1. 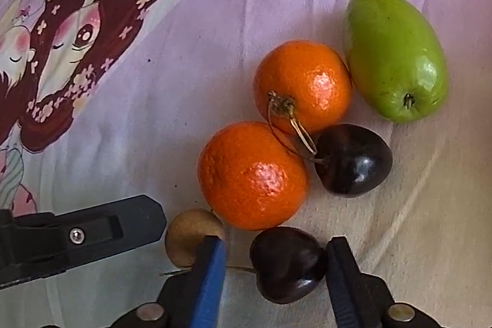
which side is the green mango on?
Right

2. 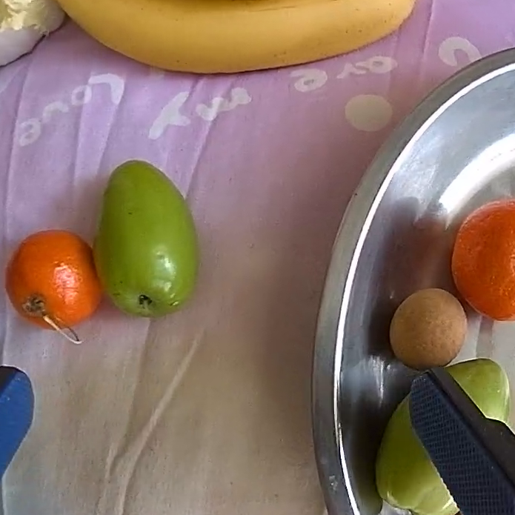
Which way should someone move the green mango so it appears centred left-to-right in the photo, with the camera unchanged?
Right

